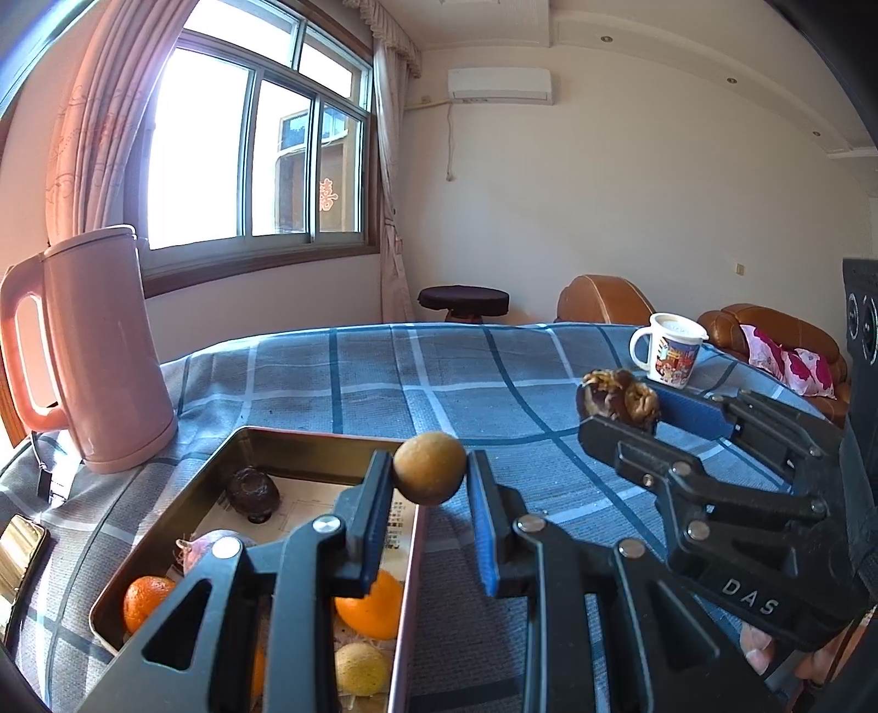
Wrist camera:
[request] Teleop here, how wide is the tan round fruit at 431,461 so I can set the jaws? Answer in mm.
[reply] 24 millimetres
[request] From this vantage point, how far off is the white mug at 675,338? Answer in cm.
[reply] 38.4 centimetres
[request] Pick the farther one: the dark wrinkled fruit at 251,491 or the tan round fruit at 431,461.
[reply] The dark wrinkled fruit
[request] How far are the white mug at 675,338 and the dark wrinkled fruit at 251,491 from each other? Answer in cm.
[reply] 52.6 centimetres
